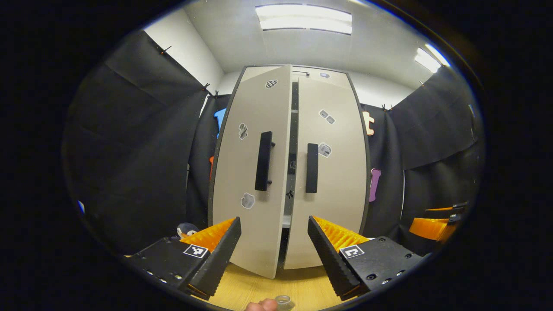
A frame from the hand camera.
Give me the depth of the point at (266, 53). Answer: about 164.3 centimetres
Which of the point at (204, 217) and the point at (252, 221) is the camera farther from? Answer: the point at (204, 217)
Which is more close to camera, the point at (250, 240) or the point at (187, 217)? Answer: the point at (250, 240)
